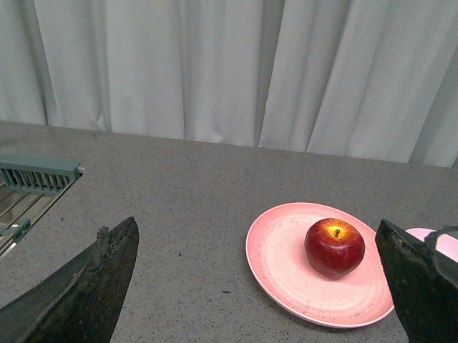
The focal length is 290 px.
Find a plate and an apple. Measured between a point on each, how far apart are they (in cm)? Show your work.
Plate: at (356, 300), depth ~ 39.1 cm
Apple: at (334, 246), depth ~ 38.4 cm
Gap across the image ~ 8.4 cm
Depth gap = 39.1 - 38.4 = 0.7 cm
Total distance = sqrt(gap across the image**2 + depth gap**2) = sqrt(8.4**2 + 0.7**2) = 8.4 cm
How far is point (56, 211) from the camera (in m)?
0.517
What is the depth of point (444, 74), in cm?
62.2
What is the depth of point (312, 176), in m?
0.655
